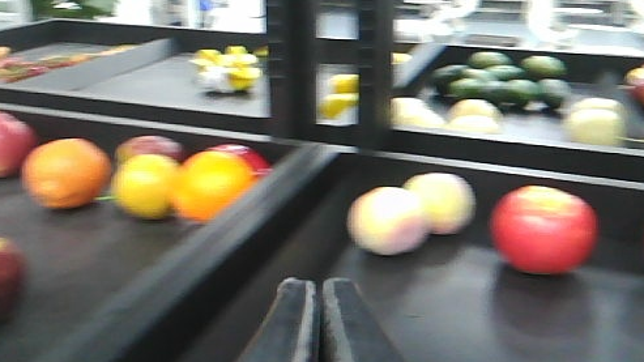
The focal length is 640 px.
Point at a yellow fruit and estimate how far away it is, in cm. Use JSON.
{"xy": [141, 186], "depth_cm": 78.3}
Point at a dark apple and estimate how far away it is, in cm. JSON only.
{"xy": [146, 144], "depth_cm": 89.4}
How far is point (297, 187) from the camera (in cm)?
75.1
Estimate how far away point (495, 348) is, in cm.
57.6
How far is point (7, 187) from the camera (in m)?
0.924
